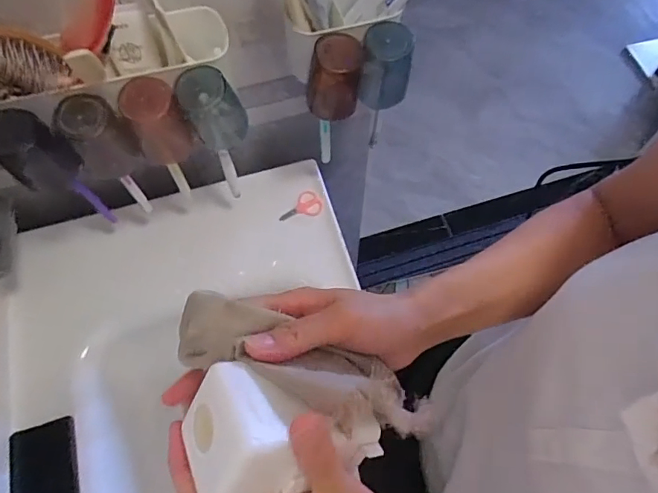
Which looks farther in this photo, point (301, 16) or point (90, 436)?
point (90, 436)

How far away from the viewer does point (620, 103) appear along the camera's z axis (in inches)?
72.12

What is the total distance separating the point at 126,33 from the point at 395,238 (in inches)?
45.85

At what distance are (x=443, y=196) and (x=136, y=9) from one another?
1.312 metres

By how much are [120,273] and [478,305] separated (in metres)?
0.537

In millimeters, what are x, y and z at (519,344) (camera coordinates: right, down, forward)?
(145, 74, 369)

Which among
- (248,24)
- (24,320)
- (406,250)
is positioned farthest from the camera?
(406,250)

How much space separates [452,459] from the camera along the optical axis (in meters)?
0.436

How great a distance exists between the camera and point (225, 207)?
0.729 meters

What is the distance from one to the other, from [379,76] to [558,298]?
31.5 cm

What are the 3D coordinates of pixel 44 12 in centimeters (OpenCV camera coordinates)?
(-28.7, -23.7, 48.9)

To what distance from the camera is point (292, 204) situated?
2.422ft

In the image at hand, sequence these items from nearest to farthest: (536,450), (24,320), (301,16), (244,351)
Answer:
(244,351), (536,450), (301,16), (24,320)

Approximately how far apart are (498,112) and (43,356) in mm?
1728

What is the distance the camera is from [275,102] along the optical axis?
2.305ft

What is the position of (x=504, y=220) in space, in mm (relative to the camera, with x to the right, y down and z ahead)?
(579, -88, 1593)

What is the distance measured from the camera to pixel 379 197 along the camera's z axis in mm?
1618

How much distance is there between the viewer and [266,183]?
2.467ft

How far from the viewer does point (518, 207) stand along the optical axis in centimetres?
160.1

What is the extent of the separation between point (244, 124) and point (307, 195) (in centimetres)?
18.1

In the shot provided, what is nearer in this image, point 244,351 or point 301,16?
point 244,351

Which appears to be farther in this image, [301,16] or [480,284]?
[301,16]

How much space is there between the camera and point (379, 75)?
52.6 centimetres
